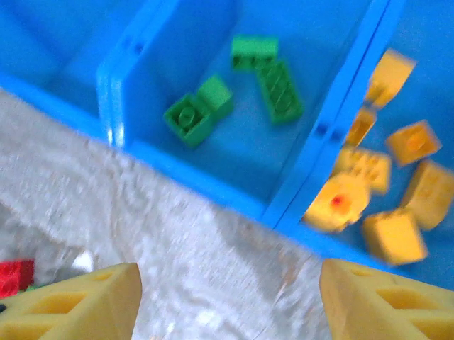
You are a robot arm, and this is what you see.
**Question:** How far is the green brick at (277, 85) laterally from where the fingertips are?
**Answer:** For the green brick at (277, 85): 51 millimetres right.

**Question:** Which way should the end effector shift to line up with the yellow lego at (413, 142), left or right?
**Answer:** For the yellow lego at (413, 142), it's right.

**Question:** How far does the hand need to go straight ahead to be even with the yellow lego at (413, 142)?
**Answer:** 185 millimetres ahead.

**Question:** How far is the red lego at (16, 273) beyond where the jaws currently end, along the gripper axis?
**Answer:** 117 millimetres more.

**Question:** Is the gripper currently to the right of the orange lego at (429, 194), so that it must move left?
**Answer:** No

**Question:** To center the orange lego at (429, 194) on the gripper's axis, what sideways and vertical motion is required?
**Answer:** You'd move 187 millimetres right and 57 millimetres down.

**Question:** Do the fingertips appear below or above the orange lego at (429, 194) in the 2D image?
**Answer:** In the 2D image, the fingertips are below the orange lego at (429, 194).

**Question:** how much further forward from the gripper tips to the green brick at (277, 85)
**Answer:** 228 millimetres forward.

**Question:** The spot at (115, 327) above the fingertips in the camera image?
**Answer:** No.

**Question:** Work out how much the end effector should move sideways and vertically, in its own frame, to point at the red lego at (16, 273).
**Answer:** You'd move 193 millimetres left and 119 millimetres down.

